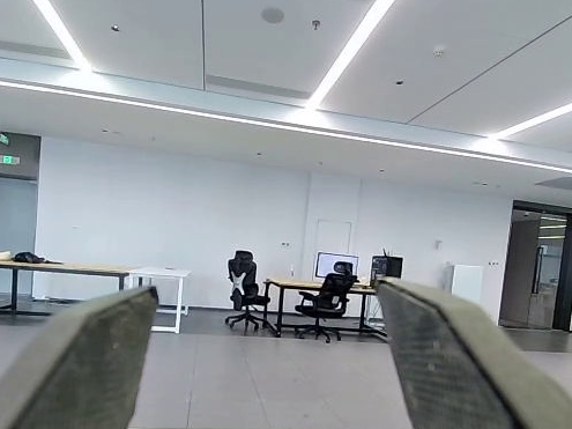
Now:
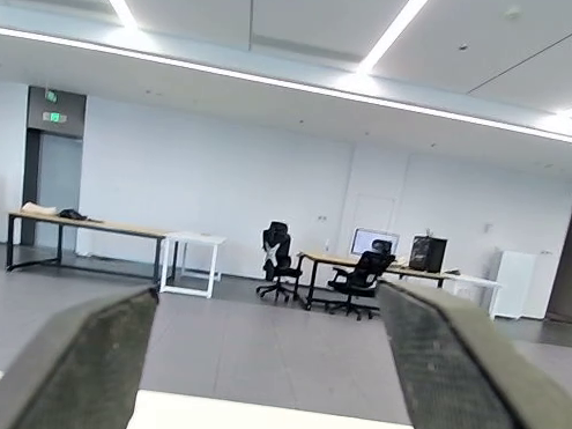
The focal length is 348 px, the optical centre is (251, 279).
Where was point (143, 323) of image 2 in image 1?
on the gripper
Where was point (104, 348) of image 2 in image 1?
on the gripper
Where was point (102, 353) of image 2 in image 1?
on the gripper
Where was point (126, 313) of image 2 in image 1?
on the gripper
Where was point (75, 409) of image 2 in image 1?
on the gripper
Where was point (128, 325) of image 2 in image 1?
on the gripper
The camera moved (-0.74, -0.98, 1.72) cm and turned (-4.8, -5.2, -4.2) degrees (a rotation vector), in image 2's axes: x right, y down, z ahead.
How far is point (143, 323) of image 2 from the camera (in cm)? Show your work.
Match in image 1: it moves with the camera, so can't triangulate
Depth ≈ 9.0 cm
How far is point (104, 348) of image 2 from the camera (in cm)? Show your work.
Match in image 1: it moves with the camera, so can't triangulate
Depth ≈ 7.1 cm
